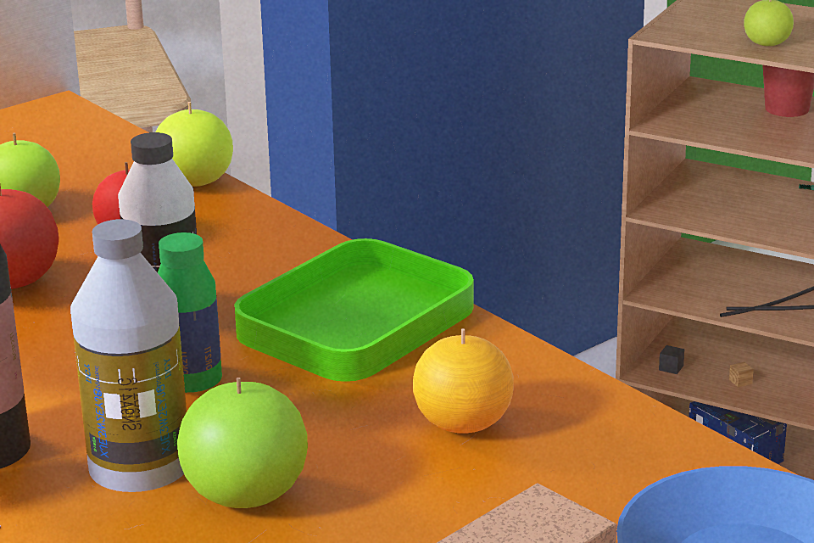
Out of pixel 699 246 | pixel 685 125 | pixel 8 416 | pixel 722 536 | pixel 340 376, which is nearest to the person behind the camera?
pixel 722 536

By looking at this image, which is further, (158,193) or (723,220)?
(723,220)

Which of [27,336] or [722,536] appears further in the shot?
[27,336]

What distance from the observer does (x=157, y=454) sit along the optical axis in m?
1.174

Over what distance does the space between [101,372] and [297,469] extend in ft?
0.444

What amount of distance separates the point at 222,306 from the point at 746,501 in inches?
17.87

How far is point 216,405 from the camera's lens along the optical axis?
3.721 feet

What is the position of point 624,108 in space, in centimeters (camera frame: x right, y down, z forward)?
(34.9, -26.2, 297.1)

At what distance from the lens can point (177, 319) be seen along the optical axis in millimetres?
1161

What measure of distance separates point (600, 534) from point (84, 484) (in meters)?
0.351

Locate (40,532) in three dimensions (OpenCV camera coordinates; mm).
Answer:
(-227, 161, 1143)

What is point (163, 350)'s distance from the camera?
1148 mm

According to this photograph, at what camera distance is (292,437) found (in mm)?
1137

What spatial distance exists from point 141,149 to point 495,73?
4.832 feet

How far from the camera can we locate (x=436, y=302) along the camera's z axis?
139.9cm

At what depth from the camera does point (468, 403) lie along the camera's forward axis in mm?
1203

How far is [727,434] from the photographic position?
108.93 inches
